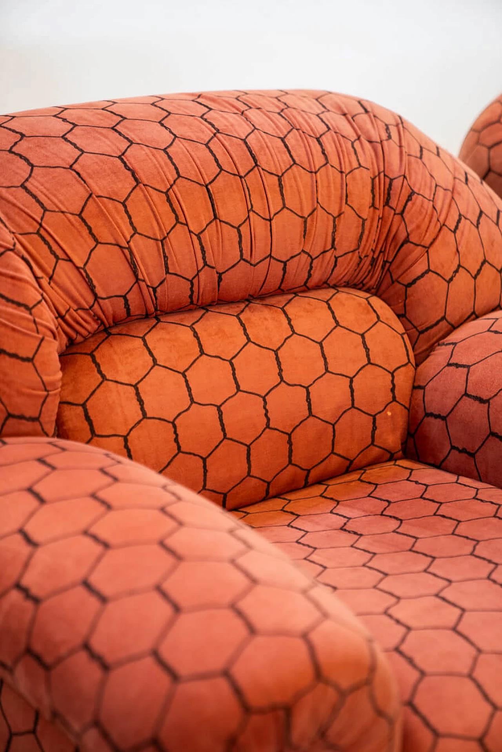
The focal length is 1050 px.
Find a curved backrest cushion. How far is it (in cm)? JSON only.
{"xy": [247, 390], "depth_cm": 153.0}
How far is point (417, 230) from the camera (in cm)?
167.7
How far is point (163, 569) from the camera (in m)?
1.085
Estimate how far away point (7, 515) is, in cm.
116.6
